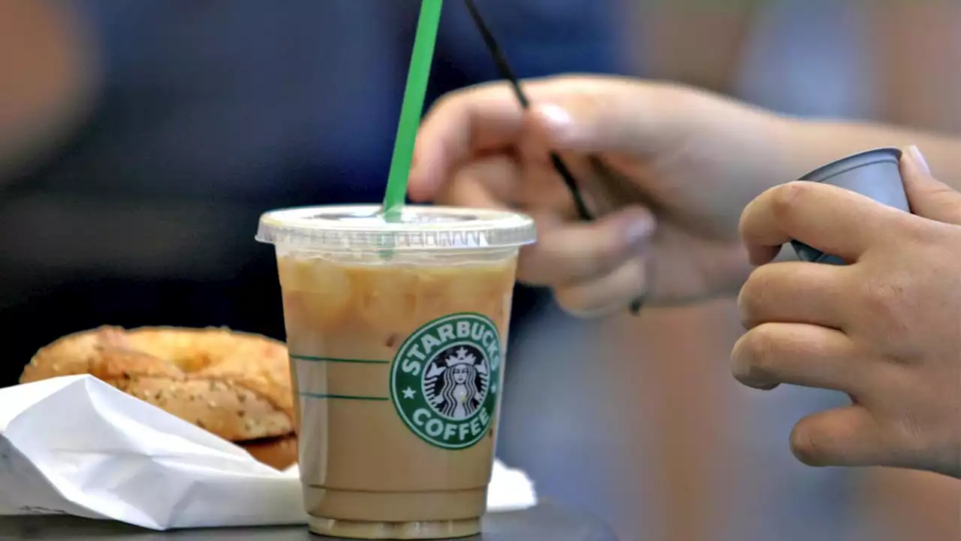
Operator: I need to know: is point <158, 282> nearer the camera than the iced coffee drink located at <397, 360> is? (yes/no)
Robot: no
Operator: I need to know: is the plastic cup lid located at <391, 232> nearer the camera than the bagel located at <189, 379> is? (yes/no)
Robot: yes
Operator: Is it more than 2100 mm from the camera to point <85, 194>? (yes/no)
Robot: no
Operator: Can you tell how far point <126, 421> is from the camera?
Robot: 0.568 m
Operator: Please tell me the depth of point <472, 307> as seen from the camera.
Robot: 0.556 m
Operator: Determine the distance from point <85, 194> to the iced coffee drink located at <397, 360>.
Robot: 0.358 m
